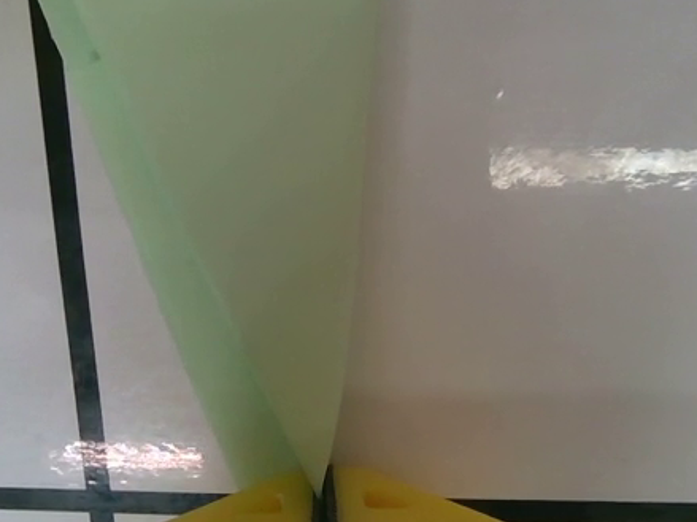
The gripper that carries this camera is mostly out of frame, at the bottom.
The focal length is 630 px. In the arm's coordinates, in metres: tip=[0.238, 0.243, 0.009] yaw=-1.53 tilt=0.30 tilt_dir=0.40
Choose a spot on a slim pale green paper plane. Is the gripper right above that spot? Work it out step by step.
Slim pale green paper plane: at (210, 10)
Spot straight below the gripper: (325, 496)
Gap right in the image ≈ -0.012 m
Gap up in the image ≈ 0.070 m
Image right, in the arm's axes = (cos(yaw), sin(yaw)) = (cos(-1.53), sin(-1.53)) = (0.041, -0.999)
Image up, in the arm's axes = (-sin(yaw), cos(yaw)) = (0.999, 0.041)
Move = gap right × image right + gap up × image up = -0.012 × (0.041, -0.999) + 0.070 × (0.999, 0.041) = (0.069, 0.015) m
Target = tip + move = (0.238, 0.243) + (0.069, 0.015) = (0.307, 0.258) m
Distance to move = √(0.069² + 0.015²) = 0.071 m
Lined up (within 0.02 m)? 0.071 ≥ 0.02, so no
